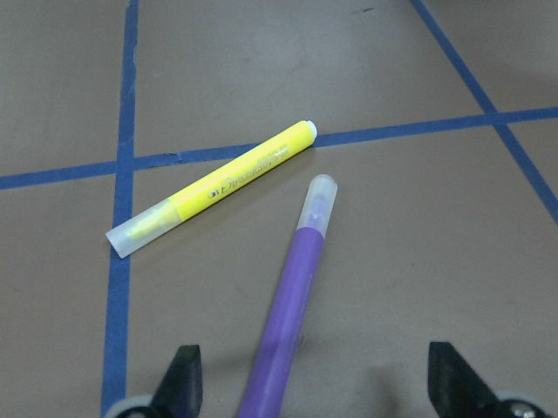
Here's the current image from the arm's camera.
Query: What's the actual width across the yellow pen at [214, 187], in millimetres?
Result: 15 millimetres.
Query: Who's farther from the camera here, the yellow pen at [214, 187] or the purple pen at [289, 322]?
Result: The yellow pen.
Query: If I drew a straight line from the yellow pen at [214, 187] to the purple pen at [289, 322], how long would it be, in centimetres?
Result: 8.1 centimetres.
